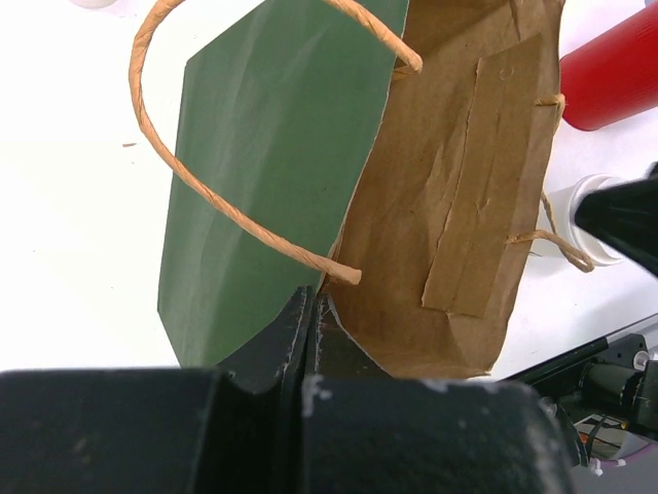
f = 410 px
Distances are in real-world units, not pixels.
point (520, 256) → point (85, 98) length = 384 mm
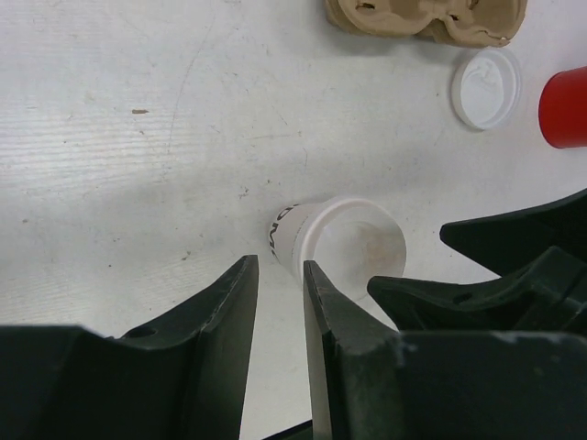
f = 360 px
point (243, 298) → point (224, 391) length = 29 mm
